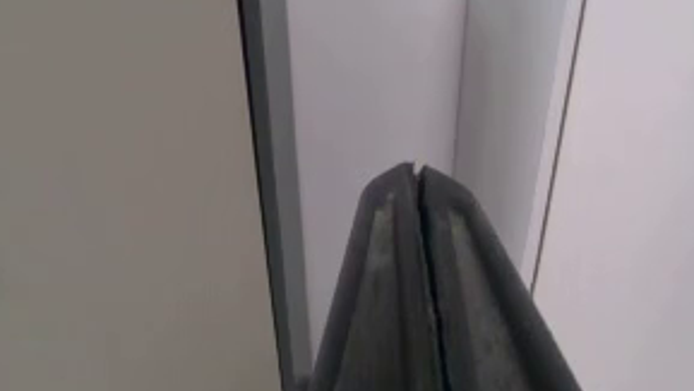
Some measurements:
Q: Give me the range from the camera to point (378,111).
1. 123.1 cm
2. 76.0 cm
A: 2
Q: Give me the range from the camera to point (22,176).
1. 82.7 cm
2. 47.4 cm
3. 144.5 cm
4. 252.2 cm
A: 2
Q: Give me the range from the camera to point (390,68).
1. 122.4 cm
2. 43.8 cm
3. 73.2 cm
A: 3
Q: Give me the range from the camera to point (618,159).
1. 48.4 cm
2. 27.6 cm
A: 1
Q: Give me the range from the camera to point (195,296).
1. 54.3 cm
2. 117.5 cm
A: 1
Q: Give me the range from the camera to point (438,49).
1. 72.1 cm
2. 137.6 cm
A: 1
